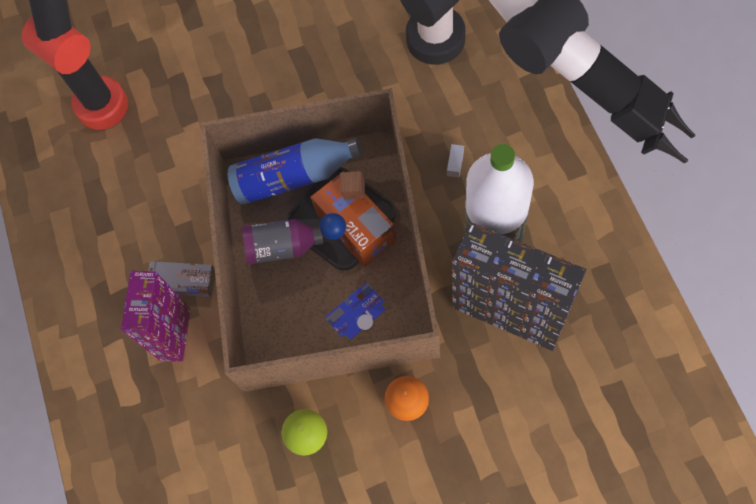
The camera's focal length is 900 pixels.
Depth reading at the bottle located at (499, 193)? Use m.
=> ~1.15 m.
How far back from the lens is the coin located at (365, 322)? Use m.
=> ~1.37 m.
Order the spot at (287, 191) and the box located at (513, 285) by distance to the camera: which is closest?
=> The box located at (513, 285).
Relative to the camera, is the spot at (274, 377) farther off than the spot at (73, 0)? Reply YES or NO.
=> NO.
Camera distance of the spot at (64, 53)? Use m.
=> ~1.34 m.
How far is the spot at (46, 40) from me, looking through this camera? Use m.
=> ~1.33 m.
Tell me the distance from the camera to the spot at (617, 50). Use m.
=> ~2.40 m.
